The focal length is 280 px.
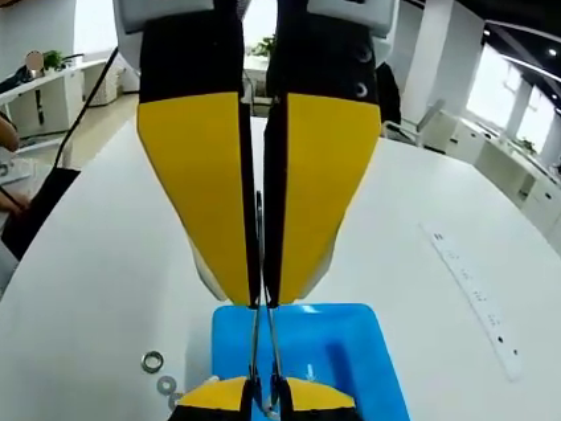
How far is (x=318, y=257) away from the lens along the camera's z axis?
63 millimetres

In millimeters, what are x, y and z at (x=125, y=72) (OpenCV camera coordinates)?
(-2413, -2329, 3602)

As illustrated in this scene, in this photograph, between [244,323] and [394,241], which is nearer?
[244,323]

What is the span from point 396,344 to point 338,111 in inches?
9.96

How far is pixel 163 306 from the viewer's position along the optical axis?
0.228 m

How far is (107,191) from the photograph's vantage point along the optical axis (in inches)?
14.34

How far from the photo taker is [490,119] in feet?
12.159

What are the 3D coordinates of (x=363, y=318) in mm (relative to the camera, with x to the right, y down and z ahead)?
(65, 82, 199)

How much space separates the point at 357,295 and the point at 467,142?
127.49 inches

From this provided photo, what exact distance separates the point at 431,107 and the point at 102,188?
2.370 m

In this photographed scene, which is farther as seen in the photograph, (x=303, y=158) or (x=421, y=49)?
(x=421, y=49)

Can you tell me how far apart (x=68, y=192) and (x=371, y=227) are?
470mm

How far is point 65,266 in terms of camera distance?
23.7cm

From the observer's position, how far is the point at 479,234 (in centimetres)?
45.4

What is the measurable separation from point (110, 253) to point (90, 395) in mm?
162

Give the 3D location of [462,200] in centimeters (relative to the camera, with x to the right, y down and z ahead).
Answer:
(43.6, -4.0, 57.3)

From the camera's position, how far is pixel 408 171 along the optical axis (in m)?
0.627

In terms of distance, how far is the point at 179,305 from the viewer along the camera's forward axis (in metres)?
0.233

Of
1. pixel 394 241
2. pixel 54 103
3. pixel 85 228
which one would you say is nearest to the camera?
pixel 85 228

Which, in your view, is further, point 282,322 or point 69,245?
point 69,245

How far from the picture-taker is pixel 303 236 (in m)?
0.061

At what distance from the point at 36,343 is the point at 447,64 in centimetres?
459.5

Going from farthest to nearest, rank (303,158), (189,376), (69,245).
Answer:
(69,245) → (189,376) → (303,158)
